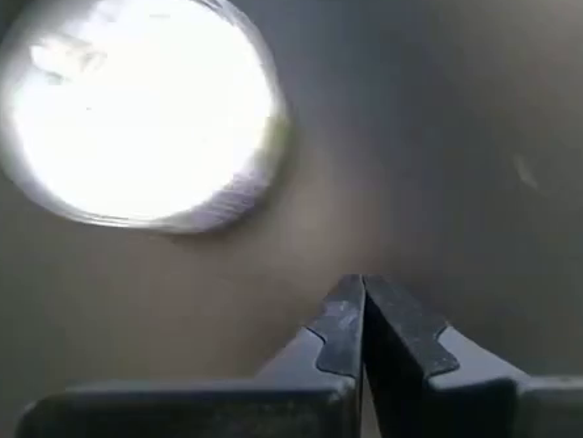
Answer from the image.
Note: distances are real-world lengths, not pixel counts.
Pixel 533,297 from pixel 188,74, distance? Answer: A straight line from pixel 533,297 to pixel 188,74 would be 135 mm long.
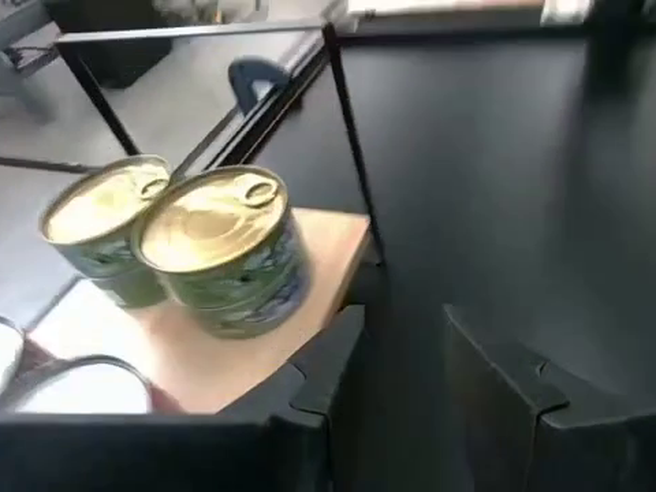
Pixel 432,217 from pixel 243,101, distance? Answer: A straight line from pixel 432,217 to pixel 243,101 would be 354 mm long.
